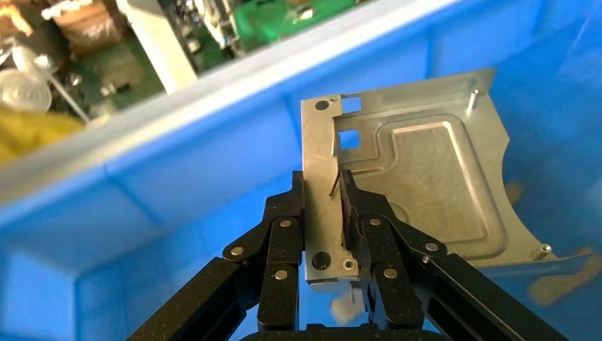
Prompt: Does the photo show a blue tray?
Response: yes

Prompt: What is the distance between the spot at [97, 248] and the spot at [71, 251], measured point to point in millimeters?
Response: 18 millimetres

